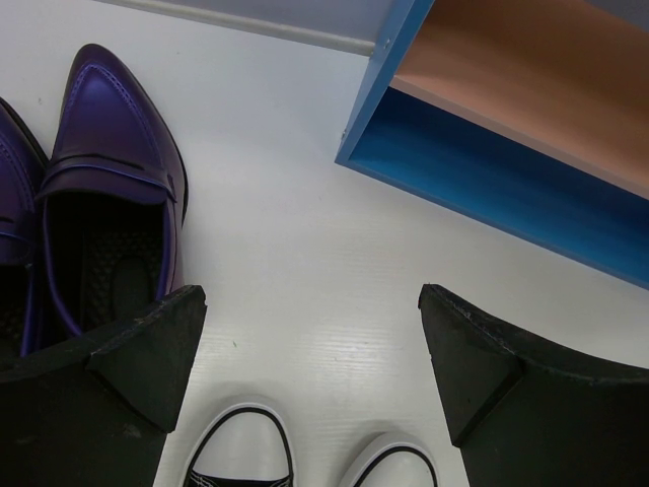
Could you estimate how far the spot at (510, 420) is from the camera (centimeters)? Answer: About 7.9 cm from the camera.
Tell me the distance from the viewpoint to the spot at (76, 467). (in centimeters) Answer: 7.7 cm from the camera.
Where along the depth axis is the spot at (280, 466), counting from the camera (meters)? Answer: The spot at (280, 466) sits about 0.291 m away.
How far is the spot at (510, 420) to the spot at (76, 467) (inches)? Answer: approx 3.4 in
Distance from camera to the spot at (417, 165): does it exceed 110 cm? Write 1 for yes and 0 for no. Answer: 0
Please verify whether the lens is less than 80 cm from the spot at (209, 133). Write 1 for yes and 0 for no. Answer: 1
